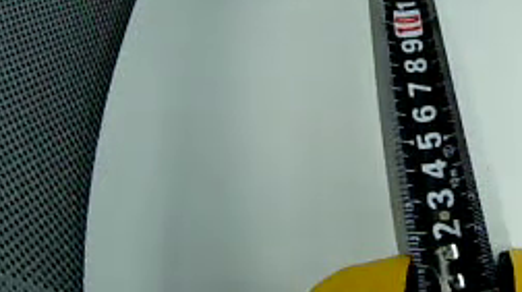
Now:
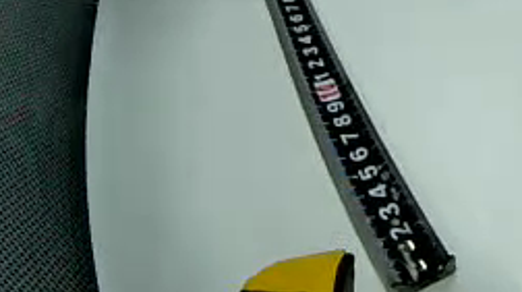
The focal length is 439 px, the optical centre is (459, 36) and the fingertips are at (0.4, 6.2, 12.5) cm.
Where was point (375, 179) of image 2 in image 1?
[436, 152]
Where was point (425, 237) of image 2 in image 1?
[476, 247]
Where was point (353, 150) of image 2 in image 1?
[418, 106]
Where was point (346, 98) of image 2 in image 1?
[428, 38]
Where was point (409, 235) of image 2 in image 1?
[456, 237]
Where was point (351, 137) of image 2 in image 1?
[420, 90]
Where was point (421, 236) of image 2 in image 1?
[471, 244]
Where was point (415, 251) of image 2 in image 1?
[457, 261]
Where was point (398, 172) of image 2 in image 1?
[466, 150]
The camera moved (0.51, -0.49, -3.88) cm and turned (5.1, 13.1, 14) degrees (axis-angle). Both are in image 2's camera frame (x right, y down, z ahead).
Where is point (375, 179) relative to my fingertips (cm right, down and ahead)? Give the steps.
Same point in image 1: (436, 152)
Lens distortion: too large to triangulate
Depth ≈ 17.2 cm
Right of the camera ≈ -3.4 cm
Down from the camera ≈ 5.9 cm
Offset = (right, down, depth) − fingertips = (-3.4, 5.9, 17.2) − (0.4, 6.2, 12.5) = (-3.8, -0.3, 4.7) cm
Between the fingers? no
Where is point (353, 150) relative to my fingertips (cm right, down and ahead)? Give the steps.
Same point in image 1: (418, 106)
Lens distortion: too large to triangulate
Depth ≈ 18.2 cm
Right of the camera ≈ -4.6 cm
Down from the camera ≈ 4.9 cm
Offset = (right, down, depth) − fingertips = (-4.6, 4.9, 18.2) − (0.4, 6.2, 12.5) = (-5.0, -1.3, 5.7) cm
Between the fingers? no
